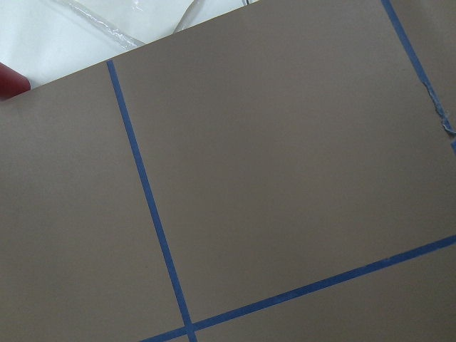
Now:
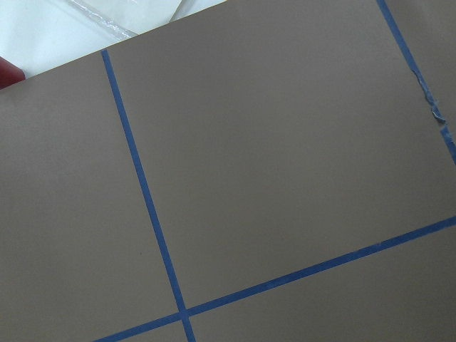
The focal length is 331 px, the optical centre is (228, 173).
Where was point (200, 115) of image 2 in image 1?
[206, 126]
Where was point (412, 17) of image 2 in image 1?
[422, 27]
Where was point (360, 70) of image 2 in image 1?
[369, 82]
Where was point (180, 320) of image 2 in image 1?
[186, 335]
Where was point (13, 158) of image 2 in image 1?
[18, 169]
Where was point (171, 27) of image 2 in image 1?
[177, 37]
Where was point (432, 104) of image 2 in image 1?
[443, 116]
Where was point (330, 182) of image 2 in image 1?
[338, 196]
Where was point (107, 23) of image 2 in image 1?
[113, 31]
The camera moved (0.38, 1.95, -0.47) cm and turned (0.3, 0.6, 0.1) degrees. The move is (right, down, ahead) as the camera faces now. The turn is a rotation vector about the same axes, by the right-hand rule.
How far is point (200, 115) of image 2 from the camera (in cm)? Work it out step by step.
Same point in image 1: (206, 126)
Lens distortion: small
Corrected for the turn = (206, 126) rotated by (-0.3, -0.6, -0.1) degrees = (202, 128)
Disparity in y = 128 − 115 = 13 px
Pixels from centre = 128 − 173 = -45 px
Depth = (focal length × move down − pixels from centre × move ahead) ÷ disparity = (331 × 1.95 − (-45) × (-0.47)) ÷ 13 = (645.45 − 21.15) ÷ 13 = 624.3 ÷ 13 = 48.0 cm
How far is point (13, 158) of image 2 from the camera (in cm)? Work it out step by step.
Same point in image 1: (18, 169)
Lens distortion: small
Corrected for the turn = (18, 169) rotated by (-0.3, -0.6, -0.1) degrees = (13, 171)
Disparity in y = 171 − 158 = 13 px
Pixels from centre = 171 − 173 = -2 px
Depth = (focal length × move down − pixels from centre × move ahead) ÷ disparity = (331 × 1.95 − (-2) × (-0.47)) ÷ 13 = (645.45 − 0.94) ÷ 13 = 644.51 ÷ 13 = 49.6 cm
